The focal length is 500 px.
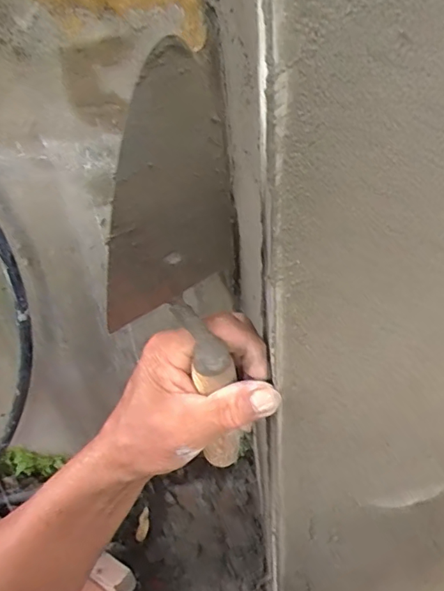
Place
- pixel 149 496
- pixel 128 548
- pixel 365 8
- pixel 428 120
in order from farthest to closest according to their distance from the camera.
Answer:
pixel 149 496 > pixel 128 548 > pixel 428 120 > pixel 365 8

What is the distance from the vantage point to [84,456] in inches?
13.32

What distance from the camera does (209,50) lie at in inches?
24.58

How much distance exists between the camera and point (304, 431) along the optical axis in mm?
310

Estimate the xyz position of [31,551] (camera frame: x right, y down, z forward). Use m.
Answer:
(-0.132, 0.178, 0.348)

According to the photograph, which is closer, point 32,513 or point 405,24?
point 405,24

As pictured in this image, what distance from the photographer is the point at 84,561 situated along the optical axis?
36.4cm

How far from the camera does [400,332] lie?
0.824 ft

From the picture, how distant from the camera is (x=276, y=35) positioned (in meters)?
0.18

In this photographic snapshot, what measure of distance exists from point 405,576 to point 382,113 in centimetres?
38.0

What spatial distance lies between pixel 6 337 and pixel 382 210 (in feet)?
2.81

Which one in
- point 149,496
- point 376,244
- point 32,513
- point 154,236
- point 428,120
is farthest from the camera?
point 149,496

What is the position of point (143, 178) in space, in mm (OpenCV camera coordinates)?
(-33, -50, 213)

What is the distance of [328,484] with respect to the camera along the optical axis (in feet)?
1.13

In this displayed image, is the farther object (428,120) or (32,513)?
(32,513)

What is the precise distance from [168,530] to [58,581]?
80.5 centimetres

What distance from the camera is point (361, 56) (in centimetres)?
18.0

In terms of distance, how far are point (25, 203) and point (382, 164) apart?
0.65m

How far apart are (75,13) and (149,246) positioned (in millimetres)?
488

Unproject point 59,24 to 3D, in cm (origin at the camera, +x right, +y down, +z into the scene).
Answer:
(-20.0, -33.4, 62.3)

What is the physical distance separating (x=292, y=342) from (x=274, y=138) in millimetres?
113

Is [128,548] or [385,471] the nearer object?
[385,471]

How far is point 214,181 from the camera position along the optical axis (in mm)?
245
